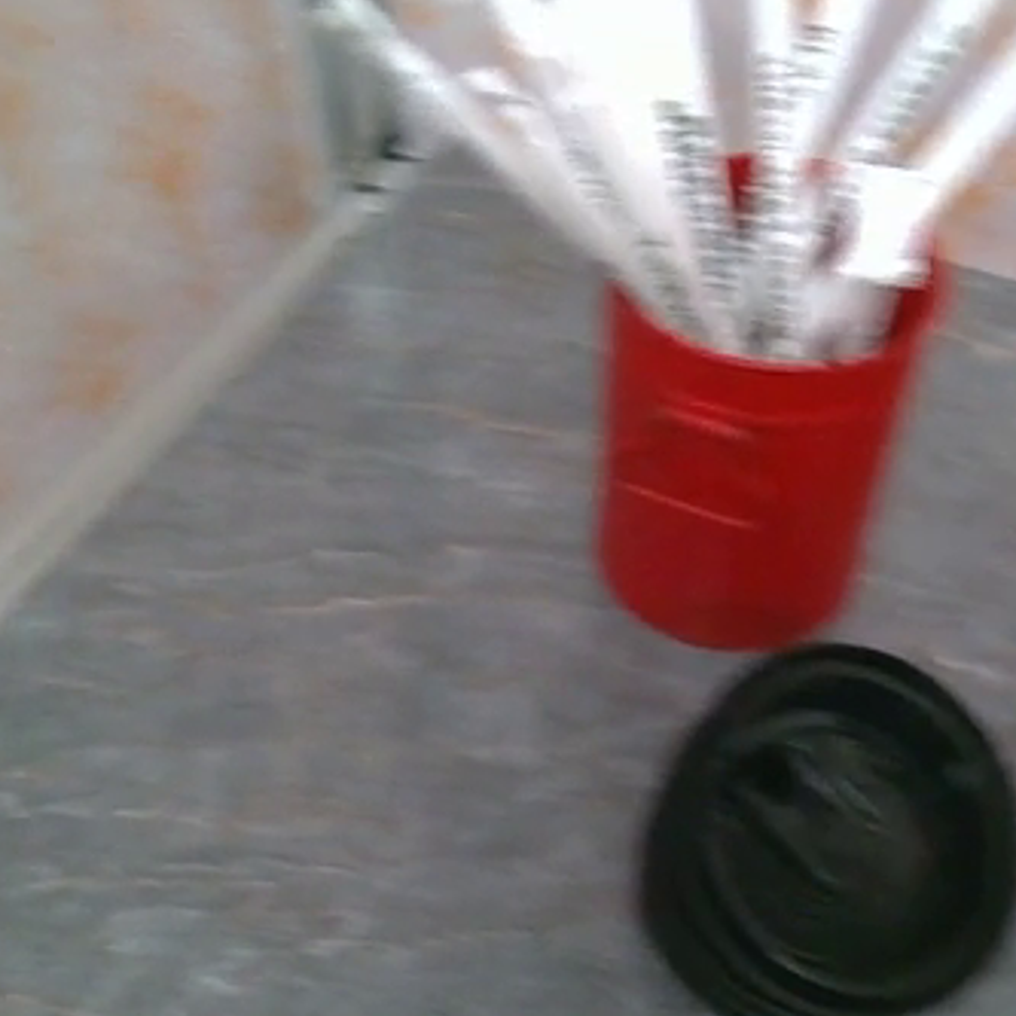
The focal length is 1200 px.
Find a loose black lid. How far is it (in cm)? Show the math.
Location: (831, 831)
Endpoints: (691, 993), (969, 714)
Apparent size = sqrt((969 - 691)**2 + (993 - 714)**2) = 394 px
Real size ~ 9.7 cm
Depth = focal length * real size / apparent size = 1200 * 9.7 / 394 = 29.5 cm
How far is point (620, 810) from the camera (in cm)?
34.9
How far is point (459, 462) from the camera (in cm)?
43.2
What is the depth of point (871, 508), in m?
0.36
